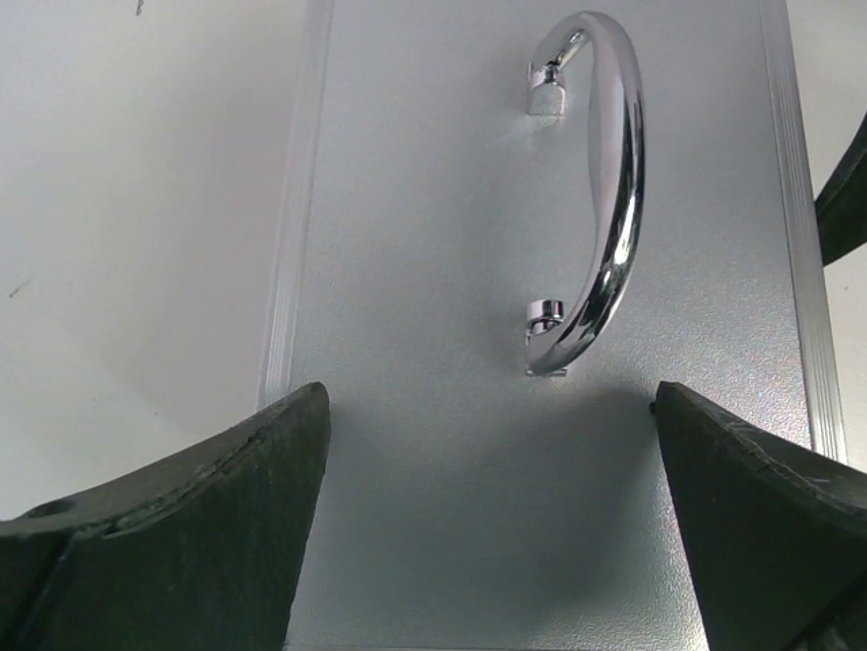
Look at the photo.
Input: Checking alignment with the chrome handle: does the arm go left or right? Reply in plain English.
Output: right
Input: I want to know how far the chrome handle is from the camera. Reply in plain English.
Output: Its depth is about 11.9 cm.
